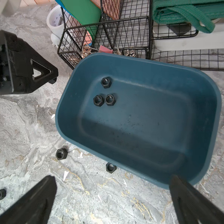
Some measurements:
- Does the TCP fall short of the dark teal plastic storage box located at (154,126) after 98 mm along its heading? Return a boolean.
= True
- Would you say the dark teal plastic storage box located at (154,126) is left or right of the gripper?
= right
